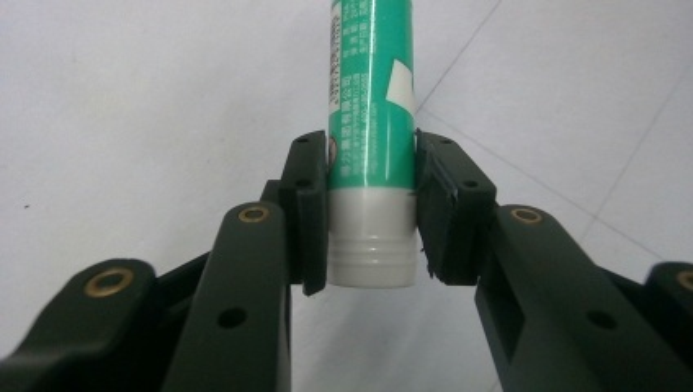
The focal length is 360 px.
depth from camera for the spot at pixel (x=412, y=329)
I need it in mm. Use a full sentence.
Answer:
From the viewpoint of this photo, the spot at pixel (x=412, y=329) is 147 mm away.
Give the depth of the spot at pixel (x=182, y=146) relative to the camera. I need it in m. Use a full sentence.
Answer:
The spot at pixel (x=182, y=146) sits 0.173 m from the camera.
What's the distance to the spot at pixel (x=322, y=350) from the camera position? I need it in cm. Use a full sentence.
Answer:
Looking through the camera, the spot at pixel (x=322, y=350) is about 14.7 cm away.
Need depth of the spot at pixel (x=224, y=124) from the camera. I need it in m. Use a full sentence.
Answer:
From the lens, the spot at pixel (x=224, y=124) is about 0.174 m away.
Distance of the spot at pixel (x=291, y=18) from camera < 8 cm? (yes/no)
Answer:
no
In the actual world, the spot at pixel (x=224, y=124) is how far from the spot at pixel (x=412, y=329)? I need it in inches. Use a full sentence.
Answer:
The real-world distance between the spot at pixel (x=224, y=124) and the spot at pixel (x=412, y=329) is approximately 5.1 in.
